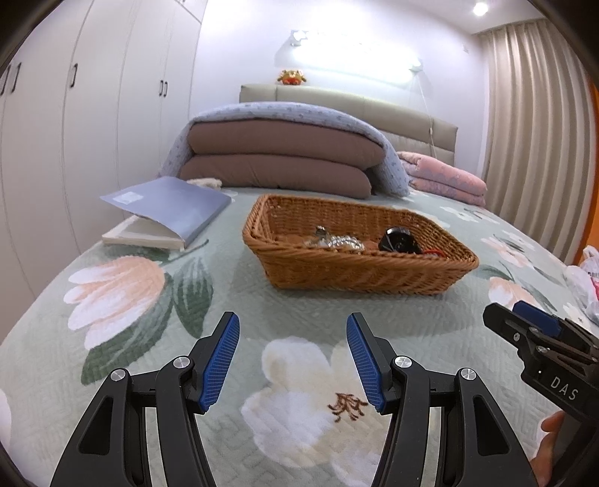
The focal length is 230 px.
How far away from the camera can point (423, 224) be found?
35.1 centimetres

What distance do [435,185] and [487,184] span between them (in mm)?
1181

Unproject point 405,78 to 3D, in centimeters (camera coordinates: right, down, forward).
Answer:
(99.5, -159.1, 143.4)

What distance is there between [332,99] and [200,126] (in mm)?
1294

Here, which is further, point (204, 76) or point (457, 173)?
point (204, 76)

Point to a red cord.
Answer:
(434, 252)

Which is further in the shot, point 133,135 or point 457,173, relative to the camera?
point 457,173

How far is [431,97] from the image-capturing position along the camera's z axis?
1474mm

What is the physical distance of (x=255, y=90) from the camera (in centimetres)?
141.6

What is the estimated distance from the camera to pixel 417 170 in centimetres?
116.2

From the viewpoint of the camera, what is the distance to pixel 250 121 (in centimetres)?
60.2

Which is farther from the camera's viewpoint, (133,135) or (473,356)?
(133,135)

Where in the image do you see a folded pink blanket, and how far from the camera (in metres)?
[445,180], 1.137 metres

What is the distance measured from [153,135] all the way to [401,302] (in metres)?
1.713

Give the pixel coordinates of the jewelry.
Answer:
(336, 242)

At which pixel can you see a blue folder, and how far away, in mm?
[176, 204], 363 mm

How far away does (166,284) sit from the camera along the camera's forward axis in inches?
9.16

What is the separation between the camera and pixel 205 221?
378 mm

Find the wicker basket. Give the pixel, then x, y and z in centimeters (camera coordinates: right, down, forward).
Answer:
(359,274), at (6.5, 1.8, 22.8)

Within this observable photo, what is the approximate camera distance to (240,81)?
151.2cm

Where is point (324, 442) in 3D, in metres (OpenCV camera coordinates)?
(0.019, 0.117, 0.111)

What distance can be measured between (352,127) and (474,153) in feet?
6.736

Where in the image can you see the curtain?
(535, 150)
